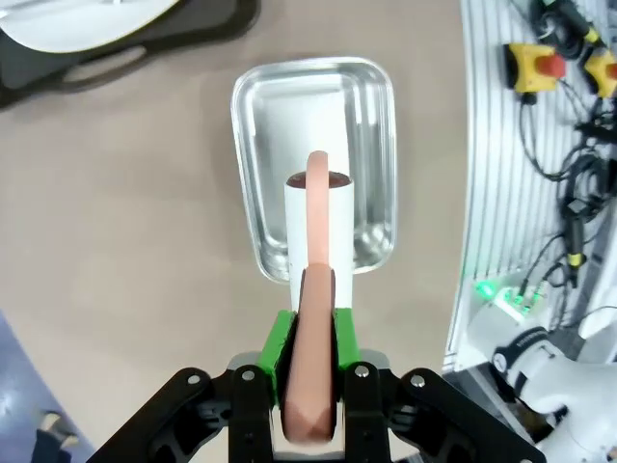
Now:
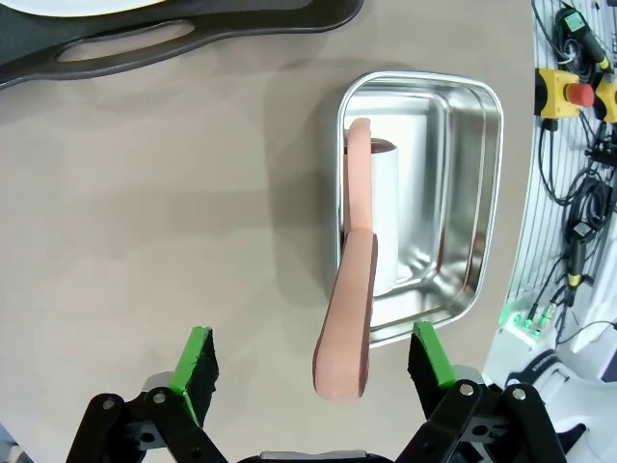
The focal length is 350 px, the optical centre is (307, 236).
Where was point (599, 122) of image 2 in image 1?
[594, 97]
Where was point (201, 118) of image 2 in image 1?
[159, 111]
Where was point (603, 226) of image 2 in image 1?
[608, 204]
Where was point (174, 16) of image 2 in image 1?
[134, 43]
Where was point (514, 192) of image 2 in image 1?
[452, 158]
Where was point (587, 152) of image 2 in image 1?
[576, 127]
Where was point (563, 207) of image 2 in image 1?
[556, 183]
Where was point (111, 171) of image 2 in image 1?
[102, 151]
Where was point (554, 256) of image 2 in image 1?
[550, 233]
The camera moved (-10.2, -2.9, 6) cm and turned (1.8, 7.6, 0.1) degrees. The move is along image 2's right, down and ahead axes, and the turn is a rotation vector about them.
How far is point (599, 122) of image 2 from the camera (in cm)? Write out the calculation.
Match in image 1: (594, 97)
Lens distortion: too large to triangulate
Depth ≈ 53.9 cm
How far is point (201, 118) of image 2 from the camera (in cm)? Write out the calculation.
Match in image 1: (159, 111)
Lens distortion: too large to triangulate
Depth ≈ 20.3 cm
